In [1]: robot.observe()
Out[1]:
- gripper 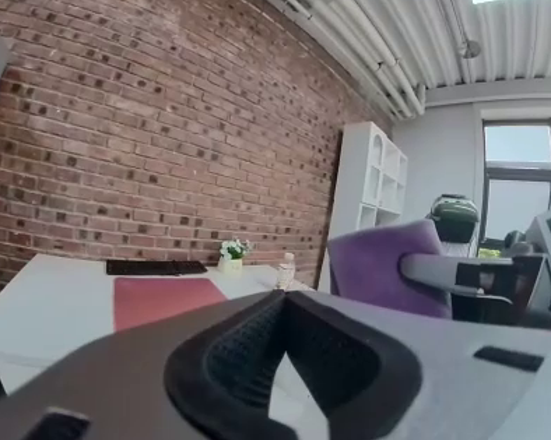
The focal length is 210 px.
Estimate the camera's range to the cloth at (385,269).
Approximately 20 centimetres
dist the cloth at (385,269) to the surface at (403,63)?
Approximately 268 centimetres
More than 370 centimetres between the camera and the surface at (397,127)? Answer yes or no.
No
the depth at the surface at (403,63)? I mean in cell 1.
Approximately 172 centimetres
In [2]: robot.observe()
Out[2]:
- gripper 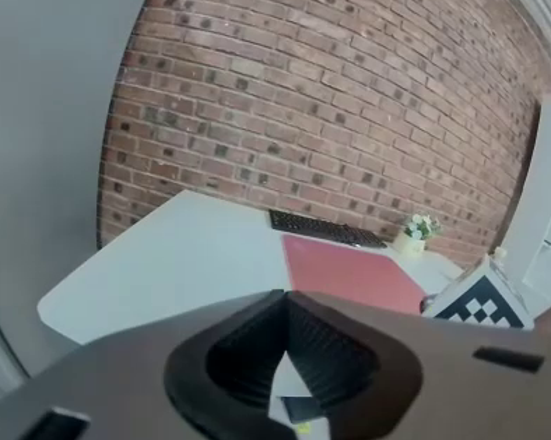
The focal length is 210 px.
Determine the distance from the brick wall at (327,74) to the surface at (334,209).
Approximately 51 centimetres
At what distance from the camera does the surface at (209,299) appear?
Approximately 31 centimetres
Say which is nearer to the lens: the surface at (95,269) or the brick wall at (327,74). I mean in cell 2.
The surface at (95,269)
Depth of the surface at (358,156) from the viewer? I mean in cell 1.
Approximately 154 centimetres
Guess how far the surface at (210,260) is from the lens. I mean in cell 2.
Approximately 41 centimetres
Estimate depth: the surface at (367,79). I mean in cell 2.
Approximately 62 centimetres
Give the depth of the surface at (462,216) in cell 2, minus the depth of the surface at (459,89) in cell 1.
-84 centimetres
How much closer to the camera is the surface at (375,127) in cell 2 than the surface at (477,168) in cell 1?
105 centimetres
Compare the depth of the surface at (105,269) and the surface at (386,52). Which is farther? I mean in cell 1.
The surface at (386,52)
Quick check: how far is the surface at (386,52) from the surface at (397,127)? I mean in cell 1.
Approximately 136 centimetres
